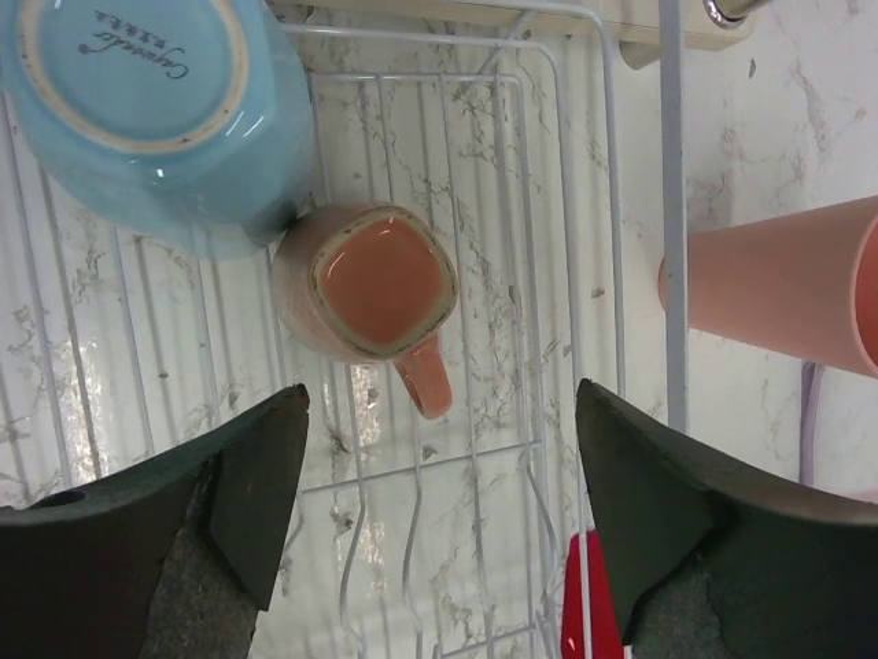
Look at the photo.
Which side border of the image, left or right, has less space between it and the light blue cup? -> left
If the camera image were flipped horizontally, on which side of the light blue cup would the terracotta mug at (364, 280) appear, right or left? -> left
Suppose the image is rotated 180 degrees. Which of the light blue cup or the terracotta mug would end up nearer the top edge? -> the terracotta mug
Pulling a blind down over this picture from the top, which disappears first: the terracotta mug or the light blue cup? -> the light blue cup
